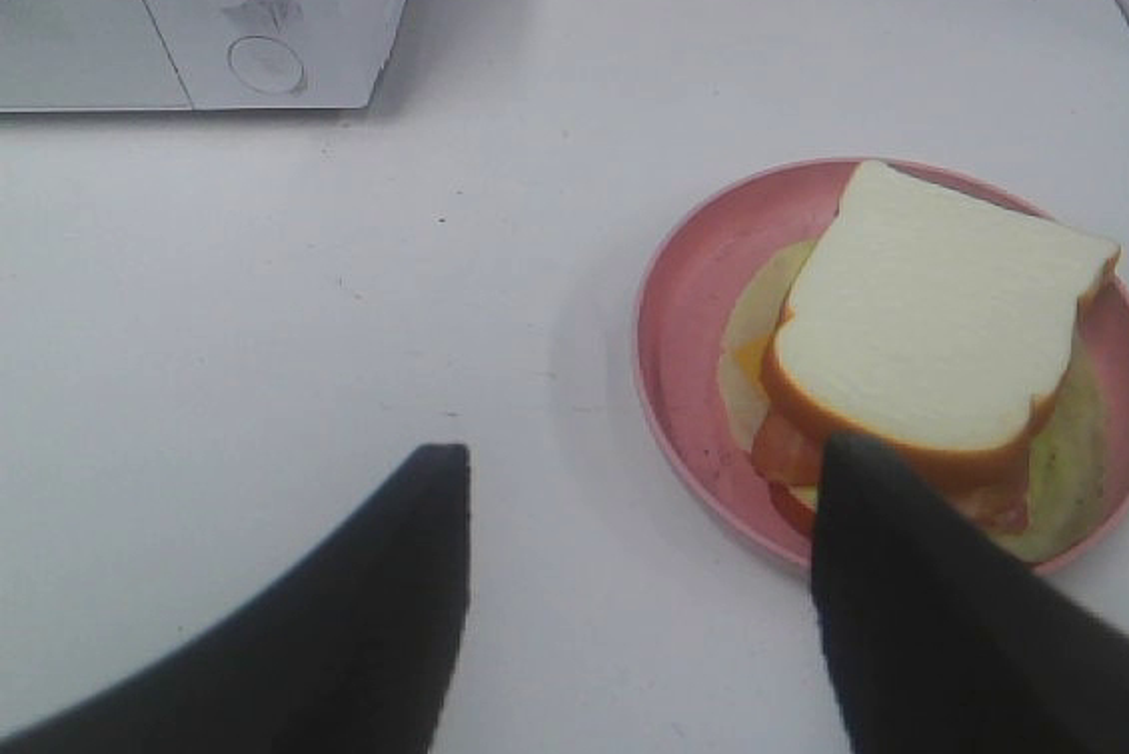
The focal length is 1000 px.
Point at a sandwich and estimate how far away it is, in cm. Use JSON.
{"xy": [916, 329], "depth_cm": 37.3}
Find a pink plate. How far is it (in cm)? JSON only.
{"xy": [708, 259], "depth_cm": 45.7}
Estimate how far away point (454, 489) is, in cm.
11.0
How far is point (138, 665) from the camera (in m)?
0.357
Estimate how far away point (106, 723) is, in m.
0.064
